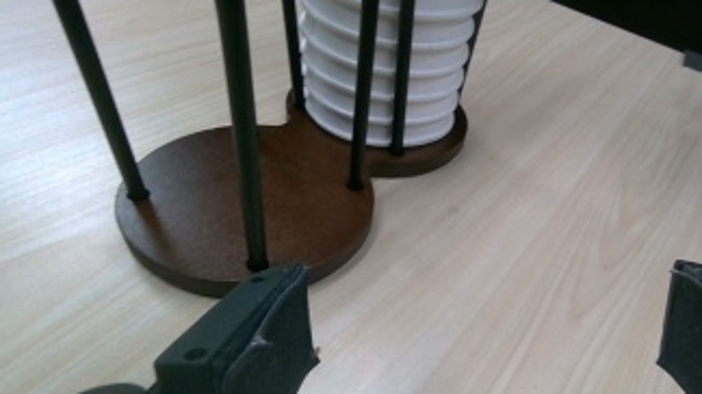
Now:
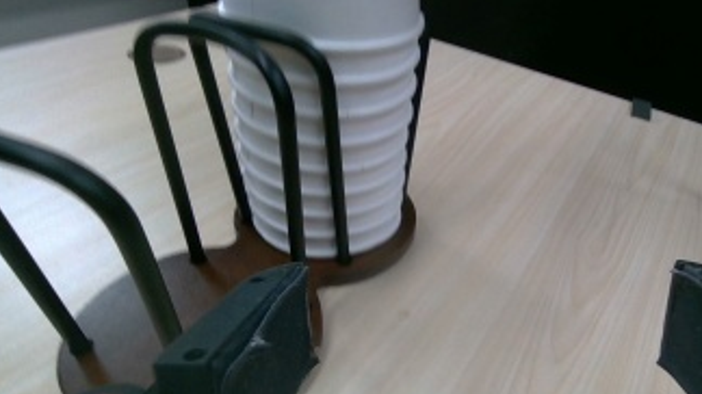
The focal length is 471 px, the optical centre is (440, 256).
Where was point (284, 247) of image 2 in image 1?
[340, 132]
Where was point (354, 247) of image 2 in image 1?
[408, 140]
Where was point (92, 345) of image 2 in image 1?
[148, 195]
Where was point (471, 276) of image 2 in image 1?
[520, 185]
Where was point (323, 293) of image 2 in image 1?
[375, 181]
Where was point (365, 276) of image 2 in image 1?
[415, 172]
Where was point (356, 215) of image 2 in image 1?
[415, 102]
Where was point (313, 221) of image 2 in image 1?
[372, 103]
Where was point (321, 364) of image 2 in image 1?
[371, 243]
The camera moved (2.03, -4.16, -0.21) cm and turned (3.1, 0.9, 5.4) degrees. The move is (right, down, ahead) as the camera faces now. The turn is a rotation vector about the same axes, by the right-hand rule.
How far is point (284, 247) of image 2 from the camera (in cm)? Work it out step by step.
Match in image 1: (340, 132)
Lens distortion: small
With the camera's turn undone = (340, 132) rotated by (-3.1, -0.9, -5.4) degrees = (324, 169)
Shift in y = 169 - 247 = -78 px
Pixels from centre = 169 - 256 = -87 px
Depth = (focal length * move down - pixels from centre * move ahead) / shift = (471 * (-4.16) - (-87) * (-0.21)) / (-78) = (-1959.36 - 18.27) / (-78) = -1977.63 / (-78) = 25.4 cm
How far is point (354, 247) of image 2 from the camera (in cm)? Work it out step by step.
Match in image 1: (408, 140)
Lens distortion: small
With the camera's turn undone = (408, 140) rotated by (-3.1, -0.9, -5.4) degrees = (392, 170)
Shift in y = 170 - 247 = -77 px
Pixels from centre = 170 - 256 = -86 px
Depth = (focal length * move down - pixels from centre * move ahead) / shift = (471 * (-4.16) - (-86) * (-0.21)) / (-77) = (-1959.36 - 18.06) / (-77) = -1977.42 / (-77) = 25.7 cm
